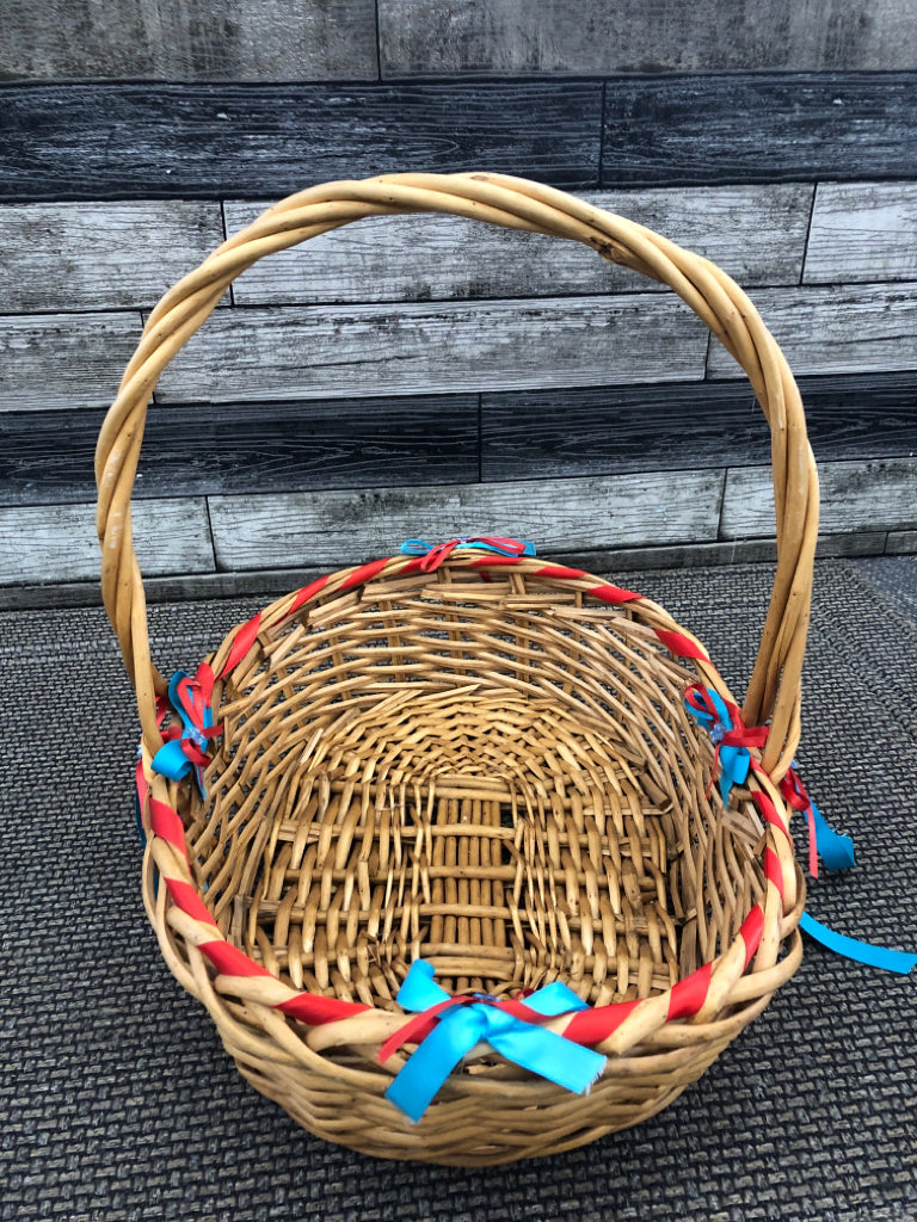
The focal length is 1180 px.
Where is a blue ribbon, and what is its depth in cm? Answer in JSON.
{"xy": [493, 1032], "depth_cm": 47.4}
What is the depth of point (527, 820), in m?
0.76
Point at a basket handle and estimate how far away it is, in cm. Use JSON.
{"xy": [506, 213], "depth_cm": 53.1}
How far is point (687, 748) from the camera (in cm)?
74.1
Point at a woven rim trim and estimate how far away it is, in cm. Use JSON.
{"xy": [387, 1022], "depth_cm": 48.0}
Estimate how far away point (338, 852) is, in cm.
72.5
